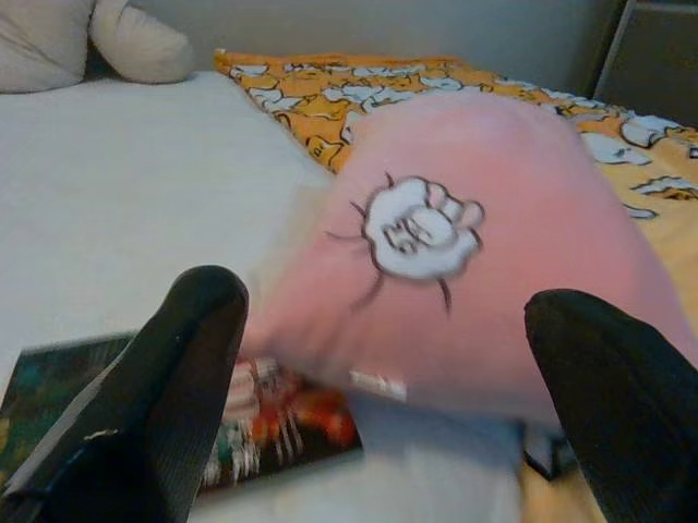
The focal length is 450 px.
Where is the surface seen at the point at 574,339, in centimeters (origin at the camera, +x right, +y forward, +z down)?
(4.2, 8.7, 1.5)

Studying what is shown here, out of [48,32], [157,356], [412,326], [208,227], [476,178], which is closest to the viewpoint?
[157,356]

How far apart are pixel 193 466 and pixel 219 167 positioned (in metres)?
0.606

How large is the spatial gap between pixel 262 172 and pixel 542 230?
461mm

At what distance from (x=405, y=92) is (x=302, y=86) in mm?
239

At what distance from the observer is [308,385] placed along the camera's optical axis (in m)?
0.280

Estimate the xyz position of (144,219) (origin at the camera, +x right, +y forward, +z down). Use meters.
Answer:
(-0.232, 0.491, -0.046)

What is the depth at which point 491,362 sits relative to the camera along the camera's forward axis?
0.218 metres

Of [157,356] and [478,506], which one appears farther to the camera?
[478,506]

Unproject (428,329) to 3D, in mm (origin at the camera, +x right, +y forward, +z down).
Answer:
(36, 222, 34)

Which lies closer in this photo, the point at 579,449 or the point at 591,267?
the point at 579,449

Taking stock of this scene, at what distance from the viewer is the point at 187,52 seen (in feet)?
3.379

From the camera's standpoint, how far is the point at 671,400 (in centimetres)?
6.3

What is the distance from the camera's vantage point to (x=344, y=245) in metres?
0.255

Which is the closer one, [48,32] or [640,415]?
[640,415]

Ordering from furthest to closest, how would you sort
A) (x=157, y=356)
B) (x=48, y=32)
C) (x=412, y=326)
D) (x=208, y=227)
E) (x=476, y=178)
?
(x=48, y=32)
(x=208, y=227)
(x=476, y=178)
(x=412, y=326)
(x=157, y=356)

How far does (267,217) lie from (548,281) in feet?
1.171

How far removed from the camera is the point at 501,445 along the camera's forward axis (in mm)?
275

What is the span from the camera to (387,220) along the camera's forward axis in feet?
0.859

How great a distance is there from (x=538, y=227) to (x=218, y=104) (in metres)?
0.813

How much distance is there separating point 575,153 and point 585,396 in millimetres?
284

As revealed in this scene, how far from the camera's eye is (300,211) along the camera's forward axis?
53.4 centimetres

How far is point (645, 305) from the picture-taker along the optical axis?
0.226 m
